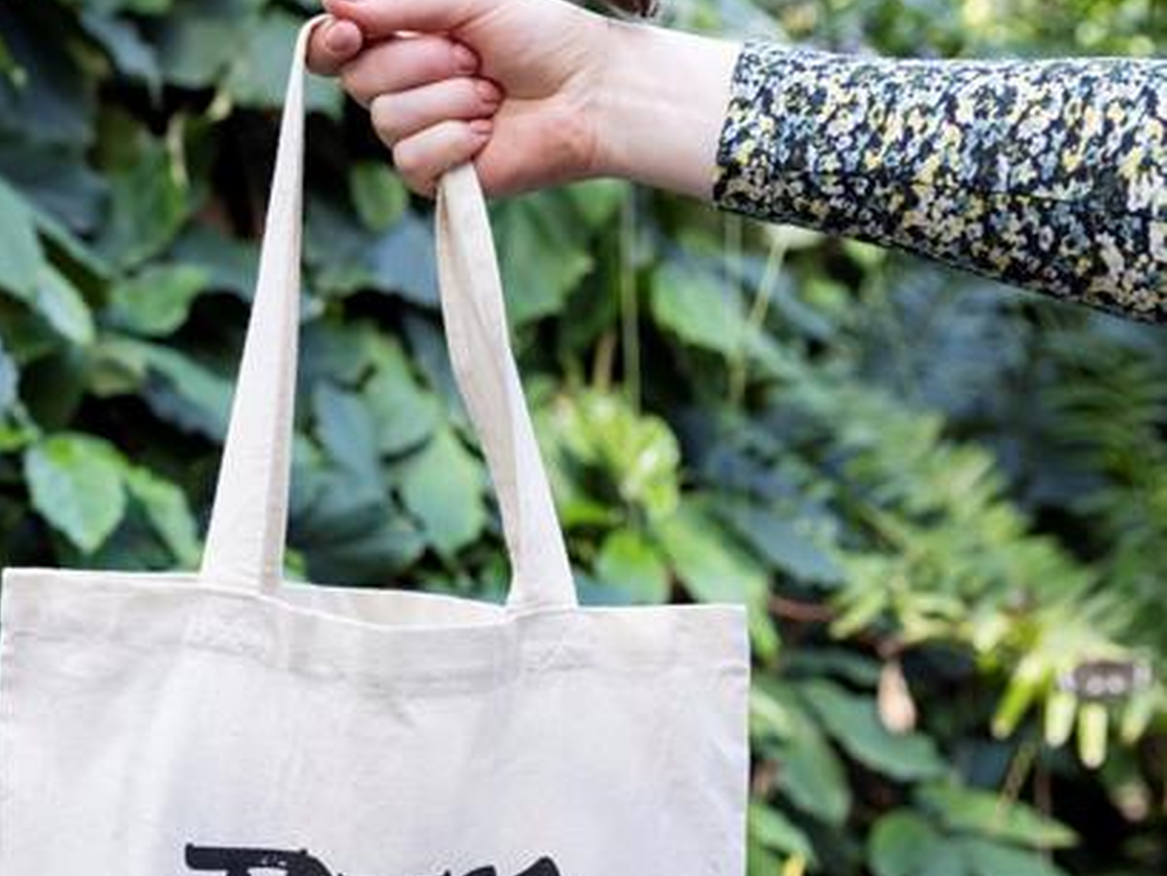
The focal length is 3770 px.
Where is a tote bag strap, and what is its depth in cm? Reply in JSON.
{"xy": [469, 358], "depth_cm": 173.6}
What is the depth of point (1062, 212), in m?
1.696
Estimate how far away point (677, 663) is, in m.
1.670
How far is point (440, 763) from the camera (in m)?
1.648
